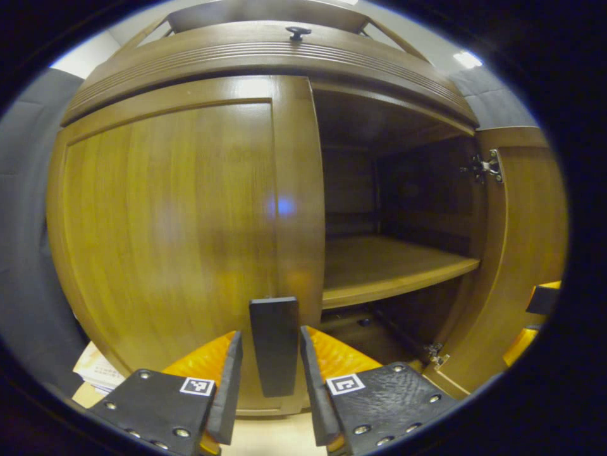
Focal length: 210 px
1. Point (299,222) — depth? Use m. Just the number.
0.131
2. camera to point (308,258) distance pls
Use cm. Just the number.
13.5
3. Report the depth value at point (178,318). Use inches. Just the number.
4.6
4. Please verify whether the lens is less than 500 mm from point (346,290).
Yes.
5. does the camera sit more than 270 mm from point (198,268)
No.
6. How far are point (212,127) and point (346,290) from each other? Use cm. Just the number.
21.2
